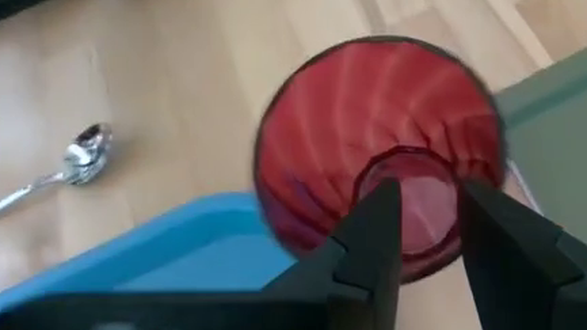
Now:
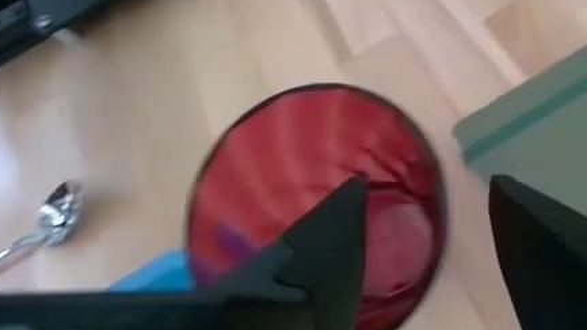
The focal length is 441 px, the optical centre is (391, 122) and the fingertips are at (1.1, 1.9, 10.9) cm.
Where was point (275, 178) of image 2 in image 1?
[328, 130]
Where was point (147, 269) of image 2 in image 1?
[175, 213]
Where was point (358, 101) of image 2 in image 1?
[419, 55]
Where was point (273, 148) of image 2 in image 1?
[331, 98]
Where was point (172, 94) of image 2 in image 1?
[204, 50]
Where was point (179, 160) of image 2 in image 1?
[211, 111]
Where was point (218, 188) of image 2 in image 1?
[280, 133]
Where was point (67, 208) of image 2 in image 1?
[96, 149]
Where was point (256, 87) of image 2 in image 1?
[291, 51]
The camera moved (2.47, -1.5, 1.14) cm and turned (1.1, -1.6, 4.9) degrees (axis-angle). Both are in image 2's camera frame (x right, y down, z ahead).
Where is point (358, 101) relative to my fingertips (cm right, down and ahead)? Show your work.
Match in image 1: (419, 55)
Lens distortion: small
Without the rotation = (419, 55) rotated by (-1.1, 1.6, -4.9) degrees = (426, 61)
Shift in x = 426 − 358 = 68 px
Pixels from centre = 426 − 391 = 35 px
Depth = (focal length × move right − pixels from centre × move ahead) ÷ shift = (441 × 2.47 − 35 × 1.14) ÷ 68 = (1089.27 − 39.9) ÷ 68 = 1049.37 ÷ 68 = 15.4 cm
Right of the camera = (x − centre x) × depth ÷ focal length = (358 − 391) × 15.4 ÷ 441 = -1.2 cm
Down from the camera = (y − centre y) × depth ÷ focal length = (101 − 122) × 15.4 ÷ 441 = -0.7 cm
From the fingertips = (right, down, depth) − fingertips = (-1.2, -0.7, 15.4) − (1.1, 1.9, 10.9) = (-2.3, -2.6, 4.5) cm
Between the fingers? no
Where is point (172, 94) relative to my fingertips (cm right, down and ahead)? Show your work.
Match in image 1: (204, 50)
Lens distortion: small
Without the rotation = (204, 50) rotated by (-1.1, 1.6, -4.9) degrees = (214, 75)
Shift in x = 214 − 172 = 42 px
Pixels from centre = 214 − 391 = -177 px
Depth = (focal length × move right − pixels from centre × move ahead) ÷ shift = (441 × 2.47 − (-177) × 1.14) ÷ 42 = (1089.27 − (-201.78)) ÷ 42 = 1291.05 ÷ 42 = 30.7 cm
Right of the camera = (x − centre x) × depth ÷ focal length = (172 − 391) × 30.7 ÷ 441 = -15.2 cm
Down from the camera = (y − centre y) × depth ÷ focal length = (94 − 122) × 30.7 ÷ 441 = -1.9 cm
From the fingertips = (right, down, depth) − fingertips = (-15.2, -1.9, 30.7) − (1.1, 1.9, 10.9) = (-16.3, -3.8, 19.8) cm
Between the fingers? no
